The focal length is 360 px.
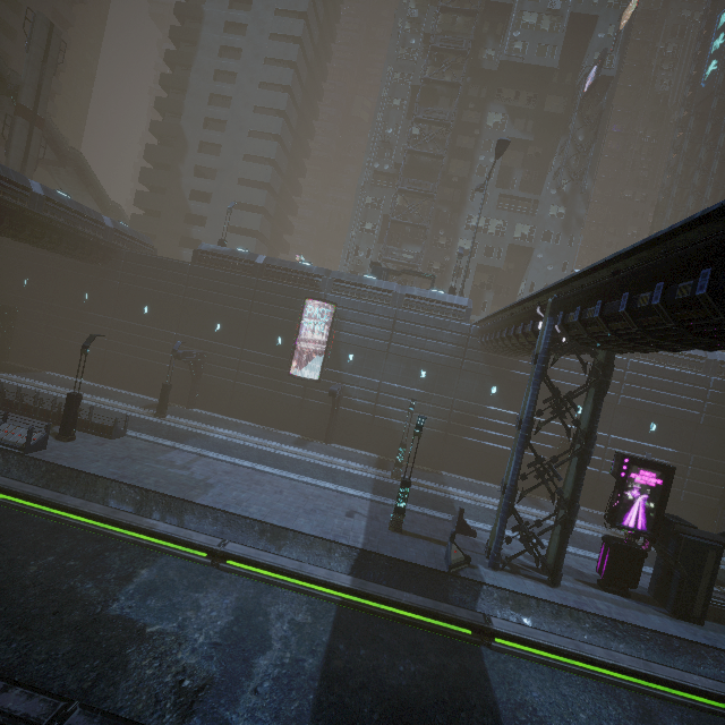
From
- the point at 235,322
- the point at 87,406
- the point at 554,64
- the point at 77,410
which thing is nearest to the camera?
the point at 77,410

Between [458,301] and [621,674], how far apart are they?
23.1 m

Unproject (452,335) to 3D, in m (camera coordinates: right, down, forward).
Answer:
(7.17, -2.12, 28.84)

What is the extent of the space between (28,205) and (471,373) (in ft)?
107

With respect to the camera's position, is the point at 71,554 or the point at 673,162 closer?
the point at 71,554

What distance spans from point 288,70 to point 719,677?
60686mm

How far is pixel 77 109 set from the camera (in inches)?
2854

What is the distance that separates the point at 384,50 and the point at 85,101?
6225cm

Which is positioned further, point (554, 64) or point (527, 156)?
point (527, 156)

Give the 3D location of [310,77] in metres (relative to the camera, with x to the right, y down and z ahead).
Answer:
(-7.31, -40.43, 51.44)

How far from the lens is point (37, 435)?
56.0ft

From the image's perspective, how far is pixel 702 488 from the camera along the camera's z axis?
27.2 metres

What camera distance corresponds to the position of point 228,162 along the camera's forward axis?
148ft

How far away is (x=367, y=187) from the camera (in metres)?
43.6

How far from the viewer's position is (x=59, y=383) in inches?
1148

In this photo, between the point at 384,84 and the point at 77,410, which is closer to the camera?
the point at 77,410

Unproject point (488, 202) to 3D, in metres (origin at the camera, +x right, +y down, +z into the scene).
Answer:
(14.75, -18.72, 42.34)

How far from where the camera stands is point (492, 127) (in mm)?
42312

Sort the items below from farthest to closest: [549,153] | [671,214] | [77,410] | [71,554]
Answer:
1. [671,214]
2. [549,153]
3. [77,410]
4. [71,554]

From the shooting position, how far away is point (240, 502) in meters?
16.5

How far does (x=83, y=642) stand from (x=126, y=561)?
3442 millimetres

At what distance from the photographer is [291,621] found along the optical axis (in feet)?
38.4

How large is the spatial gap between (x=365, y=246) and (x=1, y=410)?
116 ft
